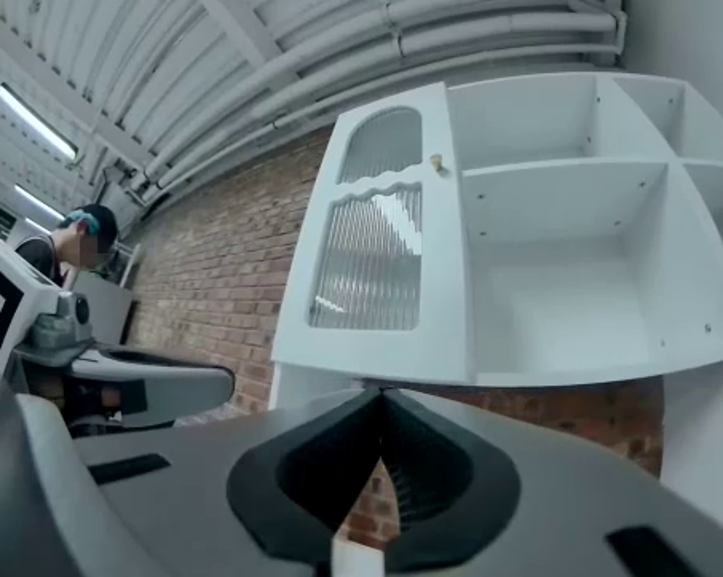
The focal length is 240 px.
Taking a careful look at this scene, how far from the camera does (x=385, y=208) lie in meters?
0.395

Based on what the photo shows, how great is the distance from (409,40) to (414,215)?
104.3cm

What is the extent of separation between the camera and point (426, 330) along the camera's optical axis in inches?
11.24

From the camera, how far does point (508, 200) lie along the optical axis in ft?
1.251

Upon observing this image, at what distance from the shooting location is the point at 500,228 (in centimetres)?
46.2

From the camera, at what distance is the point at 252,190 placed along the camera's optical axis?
1313 millimetres

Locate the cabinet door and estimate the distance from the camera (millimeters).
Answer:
(375, 246), 378 millimeters

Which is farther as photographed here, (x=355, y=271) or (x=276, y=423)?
(x=355, y=271)

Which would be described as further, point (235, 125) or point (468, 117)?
point (235, 125)

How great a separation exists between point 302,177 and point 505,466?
50.22 inches

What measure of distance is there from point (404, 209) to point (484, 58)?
1.093m

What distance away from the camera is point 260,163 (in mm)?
1428

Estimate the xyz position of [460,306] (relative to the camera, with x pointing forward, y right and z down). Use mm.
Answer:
(275, 118, 24)

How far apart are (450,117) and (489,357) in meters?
0.514

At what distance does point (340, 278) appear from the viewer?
389mm

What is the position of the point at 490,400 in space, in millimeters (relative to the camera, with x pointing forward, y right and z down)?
(487, 290, 266)

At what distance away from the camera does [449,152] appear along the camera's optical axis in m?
0.361

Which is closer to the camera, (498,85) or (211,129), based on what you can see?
(498,85)
